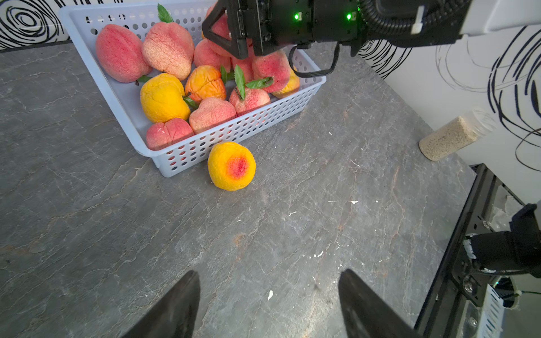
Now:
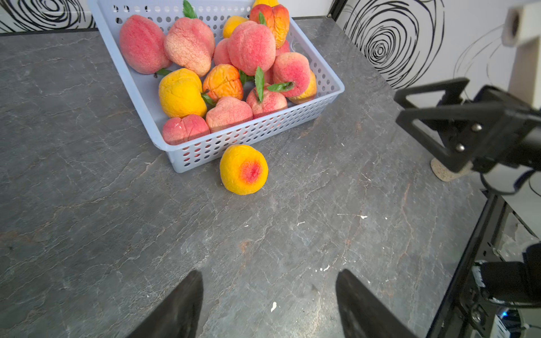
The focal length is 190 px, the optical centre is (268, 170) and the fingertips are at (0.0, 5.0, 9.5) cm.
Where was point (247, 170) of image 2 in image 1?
[233, 166]
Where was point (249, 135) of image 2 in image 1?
[234, 134]
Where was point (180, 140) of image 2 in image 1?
[163, 144]
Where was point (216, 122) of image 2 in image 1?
[199, 124]
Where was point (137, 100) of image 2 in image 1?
[116, 109]
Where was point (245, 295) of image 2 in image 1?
[242, 286]
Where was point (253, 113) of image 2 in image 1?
[237, 111]
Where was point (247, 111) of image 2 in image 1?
[230, 110]
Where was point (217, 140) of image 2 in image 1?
[201, 141]
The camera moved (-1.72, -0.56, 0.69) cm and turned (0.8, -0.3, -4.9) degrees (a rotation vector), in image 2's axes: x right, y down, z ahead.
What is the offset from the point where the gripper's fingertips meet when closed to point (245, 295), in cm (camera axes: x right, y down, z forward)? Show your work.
In image 1: (242, 286)
Lens distortion: small
Corrected for the turn = (242, 286) rotated by (-0.8, 0.3, 4.9) degrees = (233, 287)
Shift in x = 233 - 245 = -12 px
Pixels from centre = 233 - 268 = -35 px
Depth = (focal length * move right - pixels from centre * move ahead) / shift = (190 * (-1.72) - (-35) * 0.69) / (-12) = (-326.8 - (-24.15)) / (-12) = -302.65 / (-12) = 25.2 cm
Right of the camera ≈ -3.1 cm
Down from the camera ≈ 15.5 cm
Offset = (right, down, depth) - fingertips = (-3.1, 15.5, 25.2) - (0.0, 5.0, 9.5) = (-3.1, 10.5, 15.7) cm
Between the fingers? no
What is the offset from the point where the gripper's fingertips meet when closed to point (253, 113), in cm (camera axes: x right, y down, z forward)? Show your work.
In image 1: (237, 111)
Lens distortion: small
Corrected for the turn = (237, 111) rotated by (-0.8, 0.3, 4.9) degrees = (243, 112)
Shift in x = 243 - 253 = -10 px
Pixels from centre = 243 - 268 = -25 px
Depth = (focal length * move right - pixels from centre * move ahead) / shift = (190 * (-1.72) - (-25) * 0.69) / (-10) = (-326.8 - (-17.25)) / (-10) = -309.55 / (-10) = 31.0 cm
Right of the camera ≈ -2.5 cm
Down from the camera ≈ -8.8 cm
Offset = (right, down, depth) - fingertips = (-2.5, -8.8, 31.0) - (0.0, 5.0, 9.5) = (-2.5, -13.8, 21.5) cm
Between the fingers? no
